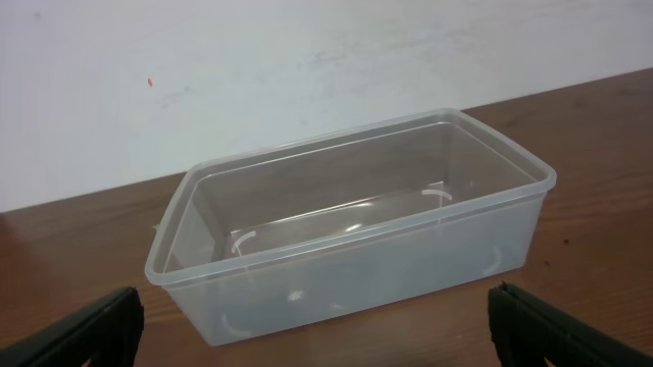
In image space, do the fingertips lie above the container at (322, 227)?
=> No.
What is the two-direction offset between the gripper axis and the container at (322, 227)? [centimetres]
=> Move the gripper 1 centimetre left and 15 centimetres down.
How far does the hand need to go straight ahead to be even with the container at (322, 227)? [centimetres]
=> Around 27 centimetres forward.
